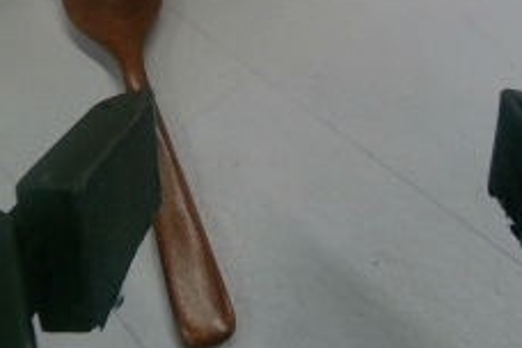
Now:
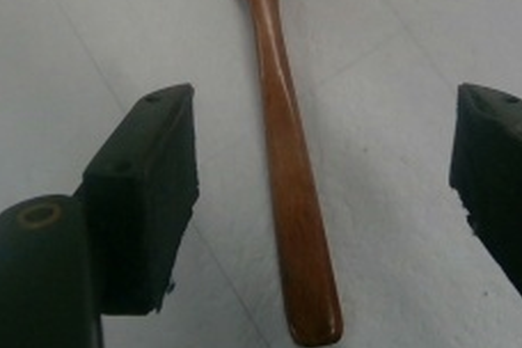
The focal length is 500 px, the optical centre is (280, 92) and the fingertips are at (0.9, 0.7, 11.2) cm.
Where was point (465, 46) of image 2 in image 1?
[309, 76]
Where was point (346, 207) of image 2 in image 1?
[226, 214]
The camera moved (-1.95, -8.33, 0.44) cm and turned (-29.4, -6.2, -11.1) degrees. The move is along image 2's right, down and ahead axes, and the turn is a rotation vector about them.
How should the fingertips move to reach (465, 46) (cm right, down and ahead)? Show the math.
In image 1: (309, 76)
Lens distortion: small
Without the rotation = (309, 76) rotated by (29.4, 6.2, 11.1) degrees = (406, -198)
Disparity in y = -198 - 46 = -244 px
Pixels from centre = -198 - 92 = -290 px
Depth = (focal length * move down - pixels from centre * move ahead) / disparity = (500 * (-8.33) - (-290) * 0.44) / (-244) = (-4165 - (-127.6)) / (-244) = -4037.4 / (-244) = 16.5 cm
Right of the camera = (x - centre x) * depth / focal length = (465 - 280) * 16.5 / 500 = 6.1 cm
Down from the camera = (y - centre y) * depth / focal length = (46 - 92) * 16.5 / 500 = -1.5 cm
Offset = (right, down, depth) - fingertips = (6.1, -1.5, 16.5) - (0.9, 0.7, 11.2) = (5.2, -2.2, 5.3) cm
Between the fingers? no
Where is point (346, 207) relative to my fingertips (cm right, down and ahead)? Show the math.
In image 1: (226, 214)
Lens distortion: small
Without the rotation = (226, 214) rotated by (29.4, 6.2, 11.1) degrees = (284, -55)
Disparity in y = -55 - 207 = -262 px
Pixels from centre = -55 - 92 = -147 px
Depth = (focal length * move down - pixels from centre * move ahead) / disparity = (500 * (-8.33) - (-147) * 0.44) / (-262) = (-4165 - (-64.68)) / (-262) = -4100.32 / (-262) = 15.7 cm
Right of the camera = (x - centre x) * depth / focal length = (346 - 280) * 15.7 / 500 = 2.1 cm
Down from the camera = (y - centre y) * depth / focal length = (207 - 92) * 15.7 / 500 = 3.6 cm
Offset = (right, down, depth) - fingertips = (2.1, 3.6, 15.7) - (0.9, 0.7, 11.2) = (1.2, 2.9, 4.5) cm
Between the fingers? no
